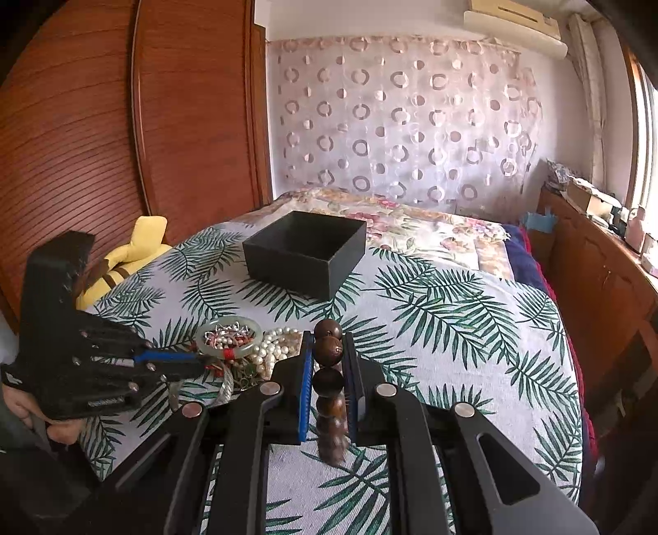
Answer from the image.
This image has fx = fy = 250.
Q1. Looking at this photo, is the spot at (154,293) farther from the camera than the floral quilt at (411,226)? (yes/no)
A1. No

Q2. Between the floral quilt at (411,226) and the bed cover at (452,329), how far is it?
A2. Approx. 1018 millimeters

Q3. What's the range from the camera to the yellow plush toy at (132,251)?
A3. Approx. 552 millimeters

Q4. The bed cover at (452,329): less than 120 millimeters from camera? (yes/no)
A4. No

